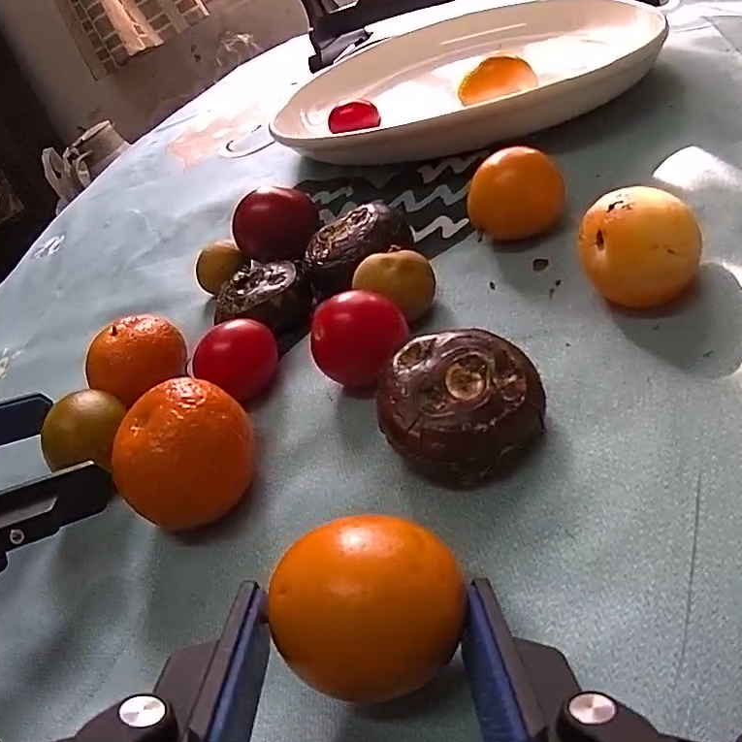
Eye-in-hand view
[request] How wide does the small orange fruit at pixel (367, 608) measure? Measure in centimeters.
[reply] 3.6 centimeters
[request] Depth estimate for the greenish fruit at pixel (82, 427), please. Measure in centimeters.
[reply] 19.9 centimeters
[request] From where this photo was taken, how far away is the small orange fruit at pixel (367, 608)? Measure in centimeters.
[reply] 9.8 centimeters
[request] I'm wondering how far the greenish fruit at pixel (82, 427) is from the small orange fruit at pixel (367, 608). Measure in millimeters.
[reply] 149 millimeters
